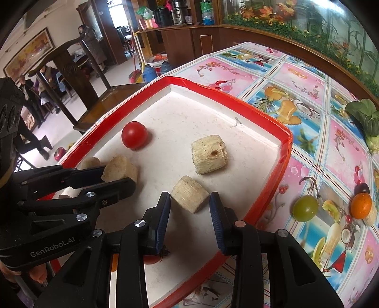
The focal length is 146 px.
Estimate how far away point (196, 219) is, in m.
0.120
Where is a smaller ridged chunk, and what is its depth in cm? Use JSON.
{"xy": [189, 198], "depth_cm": 10.9}
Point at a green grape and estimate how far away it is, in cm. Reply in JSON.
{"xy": [305, 208], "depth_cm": 9.1}
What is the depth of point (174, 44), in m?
1.089
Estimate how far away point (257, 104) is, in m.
0.188
